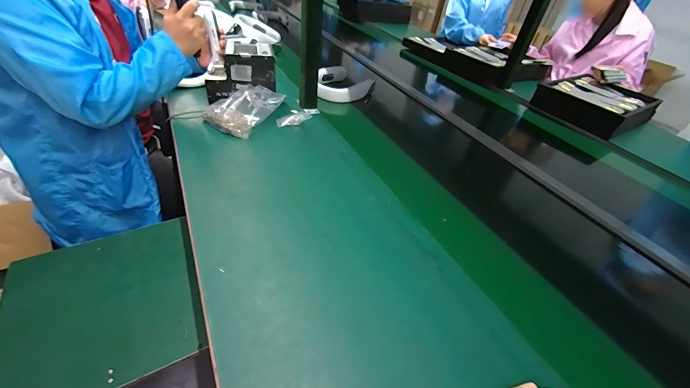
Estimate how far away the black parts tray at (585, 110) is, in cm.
114.5
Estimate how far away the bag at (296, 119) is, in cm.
81.0
